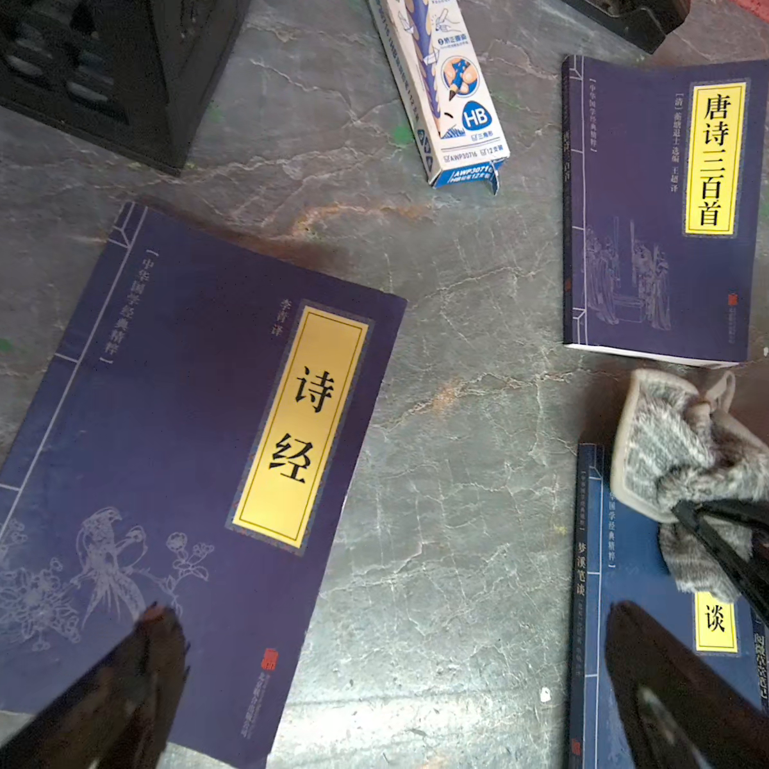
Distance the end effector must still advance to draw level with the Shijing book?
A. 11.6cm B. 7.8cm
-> B
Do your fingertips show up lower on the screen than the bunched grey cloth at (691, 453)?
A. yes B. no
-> A
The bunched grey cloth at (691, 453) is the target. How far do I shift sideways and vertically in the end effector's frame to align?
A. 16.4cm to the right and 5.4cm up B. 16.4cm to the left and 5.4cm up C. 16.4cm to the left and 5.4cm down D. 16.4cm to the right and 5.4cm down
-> D
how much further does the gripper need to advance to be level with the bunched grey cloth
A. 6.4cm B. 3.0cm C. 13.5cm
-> C
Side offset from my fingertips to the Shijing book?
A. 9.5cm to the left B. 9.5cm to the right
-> A
